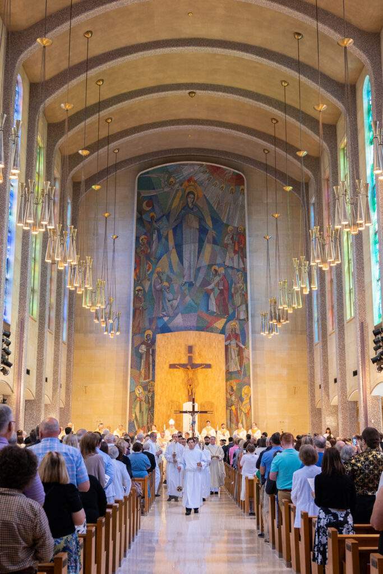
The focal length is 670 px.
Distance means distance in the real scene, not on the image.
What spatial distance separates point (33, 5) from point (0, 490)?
15.9 metres

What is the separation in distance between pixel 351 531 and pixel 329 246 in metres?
7.87

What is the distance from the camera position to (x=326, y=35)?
18.7 m

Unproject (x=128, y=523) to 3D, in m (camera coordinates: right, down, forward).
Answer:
(-0.92, 3.43, 9.67)

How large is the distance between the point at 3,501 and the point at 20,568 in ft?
1.18

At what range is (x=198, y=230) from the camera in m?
28.5

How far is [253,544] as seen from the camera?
10188mm

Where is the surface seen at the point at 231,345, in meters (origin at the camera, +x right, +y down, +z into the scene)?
(1.64, 2.42, 27.47)

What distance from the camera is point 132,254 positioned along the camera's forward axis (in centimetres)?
2814

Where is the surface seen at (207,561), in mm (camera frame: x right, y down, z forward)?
(213, 3606, 8727)

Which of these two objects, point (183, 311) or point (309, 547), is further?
point (183, 311)

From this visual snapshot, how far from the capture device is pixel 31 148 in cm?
1936

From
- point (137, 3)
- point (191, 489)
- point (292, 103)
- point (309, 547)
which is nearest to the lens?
point (309, 547)

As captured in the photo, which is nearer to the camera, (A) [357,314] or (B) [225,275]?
(A) [357,314]

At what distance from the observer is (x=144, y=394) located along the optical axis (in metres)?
26.7

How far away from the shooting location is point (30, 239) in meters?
18.8

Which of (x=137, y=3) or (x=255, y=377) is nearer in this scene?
(x=137, y=3)

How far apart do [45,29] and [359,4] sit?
26.0 ft

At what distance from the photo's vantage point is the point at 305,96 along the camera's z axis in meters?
21.9

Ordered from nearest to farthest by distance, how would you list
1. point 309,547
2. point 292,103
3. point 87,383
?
point 309,547, point 292,103, point 87,383

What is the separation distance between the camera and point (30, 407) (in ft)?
68.0

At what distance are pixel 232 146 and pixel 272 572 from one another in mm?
21567

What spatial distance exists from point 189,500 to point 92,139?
1591 centimetres
